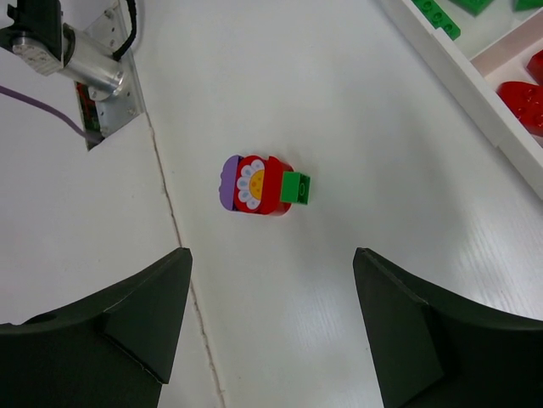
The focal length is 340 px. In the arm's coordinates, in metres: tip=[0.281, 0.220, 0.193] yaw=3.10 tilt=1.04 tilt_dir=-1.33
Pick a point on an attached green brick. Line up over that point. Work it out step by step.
Attached green brick: pixel (294, 189)
Going straight down, the gripper lands at: (362, 250)
Gap right in the picture ~ -0.060 m
Gap up in the picture ~ 0.063 m
Picture right, in the arm's axes = (cos(yaw), sin(yaw)) = (cos(3.10), sin(3.10)) = (-0.999, 0.042)
Picture up, in the arm's axes = (-sin(yaw), cos(yaw)) = (-0.042, -0.999)
Move = gap right * picture right + gap up * picture up = -0.060 * (-0.999, 0.042) + 0.063 * (-0.042, -0.999) = (0.057, -0.065) m
Target = tip + move = (0.281, 0.220) + (0.057, -0.065) = (0.338, 0.155) m
Length of the move = sqrt(0.057**2 + (-0.065)**2) = 0.086 m
Lined up before the move (within 0.02 m)? 0.086 >= 0.02, so no
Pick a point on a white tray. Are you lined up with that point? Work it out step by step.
White tray: pixel (501, 59)
Going straight down, the gripper lands at: (362, 250)
Gap right in the picture ~ 0.128 m
Gap up in the picture ~ 0.157 m
Picture right, in the arm's axes = (cos(yaw), sin(yaw)) = (cos(3.10), sin(3.10)) = (-0.999, 0.042)
Picture up, in the arm's axes = (-sin(yaw), cos(yaw)) = (-0.042, -0.999)
Move = gap right * picture right + gap up * picture up = 0.128 * (-0.999, 0.042) + 0.157 * (-0.042, -0.999) = (-0.134, -0.151) m
Target = tip + move = (0.281, 0.220) + (-0.134, -0.151) = (0.147, 0.069) m
Length of the move = sqrt((-0.134)**2 + (-0.151)**2) = 0.202 m
Lined up (within 0.02 m)? 0.202 >= 0.02, so no
